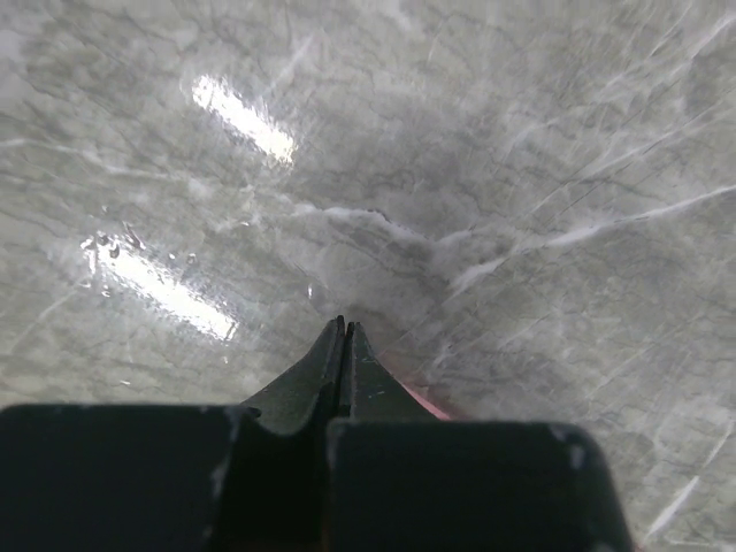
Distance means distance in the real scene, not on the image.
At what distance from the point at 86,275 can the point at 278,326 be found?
69 mm

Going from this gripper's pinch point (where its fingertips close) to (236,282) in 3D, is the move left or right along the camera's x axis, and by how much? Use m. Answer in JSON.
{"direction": "left", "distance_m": 0.040}

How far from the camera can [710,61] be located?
0.154 metres

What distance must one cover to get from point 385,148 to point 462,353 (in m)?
0.081

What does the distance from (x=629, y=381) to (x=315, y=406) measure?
0.508ft

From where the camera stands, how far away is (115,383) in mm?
166

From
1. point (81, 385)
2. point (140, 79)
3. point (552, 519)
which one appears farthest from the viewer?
point (81, 385)

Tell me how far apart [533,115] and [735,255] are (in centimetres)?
9.9

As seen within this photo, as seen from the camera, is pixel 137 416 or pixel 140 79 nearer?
pixel 137 416

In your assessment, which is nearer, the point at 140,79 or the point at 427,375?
the point at 140,79

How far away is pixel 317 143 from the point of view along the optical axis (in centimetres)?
15.1

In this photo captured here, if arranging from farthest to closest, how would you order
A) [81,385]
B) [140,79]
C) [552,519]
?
1. [81,385]
2. [140,79]
3. [552,519]

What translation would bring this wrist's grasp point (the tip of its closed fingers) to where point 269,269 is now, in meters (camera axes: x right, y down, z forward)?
(-0.028, -0.021, 0.011)

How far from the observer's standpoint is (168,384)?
16.7 centimetres

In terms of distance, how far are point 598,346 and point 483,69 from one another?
11.3cm

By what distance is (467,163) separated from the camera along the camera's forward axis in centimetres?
15.6

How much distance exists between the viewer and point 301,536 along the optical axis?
6.8 centimetres

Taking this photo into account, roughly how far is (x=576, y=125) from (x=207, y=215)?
0.433 feet

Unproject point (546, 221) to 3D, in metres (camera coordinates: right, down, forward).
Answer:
(0.066, -0.021, 0.163)

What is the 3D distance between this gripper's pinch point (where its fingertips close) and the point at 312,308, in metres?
0.022

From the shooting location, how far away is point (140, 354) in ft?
0.537

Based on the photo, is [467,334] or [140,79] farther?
[467,334]

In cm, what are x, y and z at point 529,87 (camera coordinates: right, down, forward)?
(5.6, -6.5, 15.2)

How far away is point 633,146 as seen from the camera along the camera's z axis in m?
0.159

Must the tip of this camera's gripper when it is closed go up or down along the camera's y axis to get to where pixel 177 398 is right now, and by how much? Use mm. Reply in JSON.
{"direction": "down", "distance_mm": 27}

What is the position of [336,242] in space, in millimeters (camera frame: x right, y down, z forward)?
(-11, -13, 159)

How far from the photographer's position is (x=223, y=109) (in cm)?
14.7
